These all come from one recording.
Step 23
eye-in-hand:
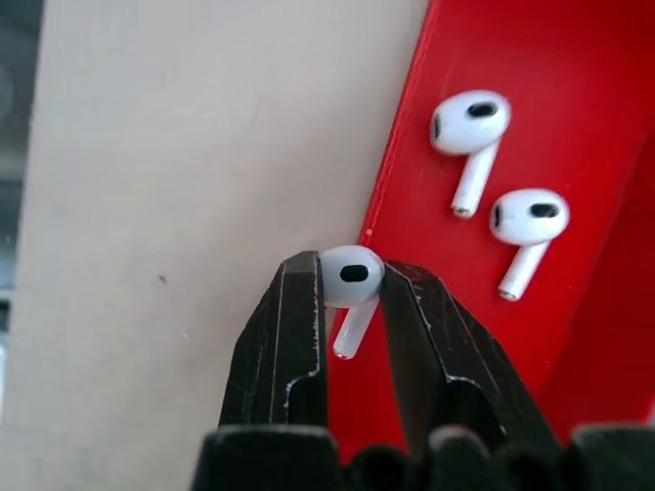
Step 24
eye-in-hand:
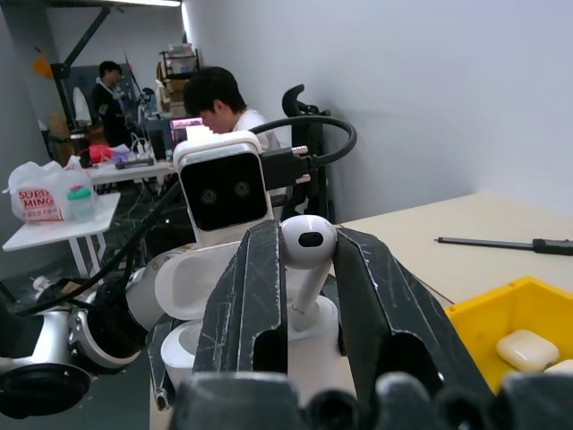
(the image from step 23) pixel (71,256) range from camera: 0.116 m
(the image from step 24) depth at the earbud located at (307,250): 0.095 m
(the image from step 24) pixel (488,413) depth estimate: 0.048 m
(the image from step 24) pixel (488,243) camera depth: 0.606 m
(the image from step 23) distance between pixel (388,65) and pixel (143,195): 0.079 m
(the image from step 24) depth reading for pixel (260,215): 0.182 m
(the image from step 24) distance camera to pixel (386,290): 0.066 m
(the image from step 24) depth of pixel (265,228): 0.088 m
